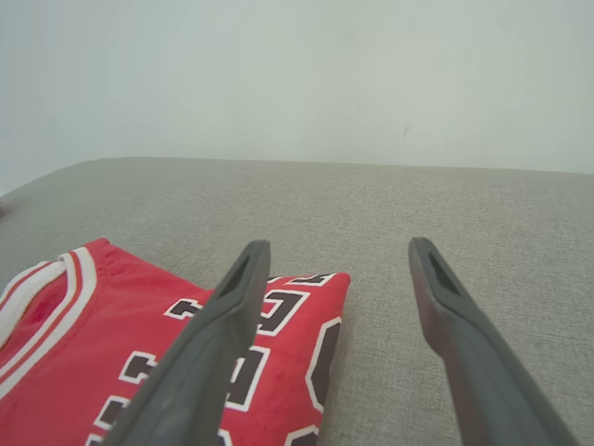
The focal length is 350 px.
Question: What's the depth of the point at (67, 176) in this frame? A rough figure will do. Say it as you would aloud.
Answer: fifty-three centimetres

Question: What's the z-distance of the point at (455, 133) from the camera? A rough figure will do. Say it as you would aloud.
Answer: fifty-two centimetres

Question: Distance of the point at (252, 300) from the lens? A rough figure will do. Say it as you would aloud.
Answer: nine centimetres

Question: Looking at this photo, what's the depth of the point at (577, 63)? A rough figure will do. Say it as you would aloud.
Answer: forty-one centimetres

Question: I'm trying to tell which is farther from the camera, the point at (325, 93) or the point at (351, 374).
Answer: the point at (325, 93)

